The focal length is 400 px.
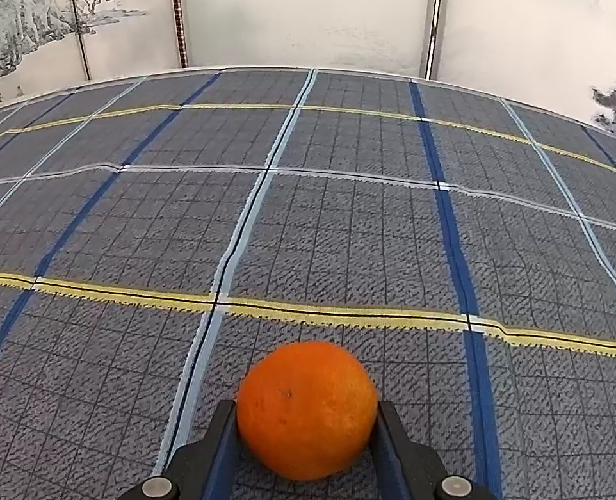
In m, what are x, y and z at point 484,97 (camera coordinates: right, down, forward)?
(0.188, -0.171, 0.377)

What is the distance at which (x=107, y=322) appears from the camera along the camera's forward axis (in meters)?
0.151

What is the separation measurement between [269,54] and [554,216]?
663 mm

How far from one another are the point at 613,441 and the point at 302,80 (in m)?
0.385

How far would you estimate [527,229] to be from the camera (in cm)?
20.3

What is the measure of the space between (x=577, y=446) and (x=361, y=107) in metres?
0.291

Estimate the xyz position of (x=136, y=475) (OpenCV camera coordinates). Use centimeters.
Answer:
(-5.6, 7.1, 10.4)

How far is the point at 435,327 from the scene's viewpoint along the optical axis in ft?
0.492

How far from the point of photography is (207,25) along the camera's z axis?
2.268 ft

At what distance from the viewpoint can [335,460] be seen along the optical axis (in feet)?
0.302

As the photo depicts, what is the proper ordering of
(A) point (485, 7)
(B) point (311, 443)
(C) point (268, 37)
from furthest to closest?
(C) point (268, 37) > (A) point (485, 7) > (B) point (311, 443)

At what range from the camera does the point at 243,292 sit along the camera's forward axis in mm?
164

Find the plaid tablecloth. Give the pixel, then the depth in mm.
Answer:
(371, 210), 208 mm

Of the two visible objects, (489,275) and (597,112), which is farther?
(597,112)

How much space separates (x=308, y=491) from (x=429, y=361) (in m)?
0.065

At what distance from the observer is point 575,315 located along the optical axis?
156 mm

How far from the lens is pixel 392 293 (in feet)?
0.538

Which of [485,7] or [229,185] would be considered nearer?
[229,185]

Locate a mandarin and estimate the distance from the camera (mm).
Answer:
[307, 409], 93 mm
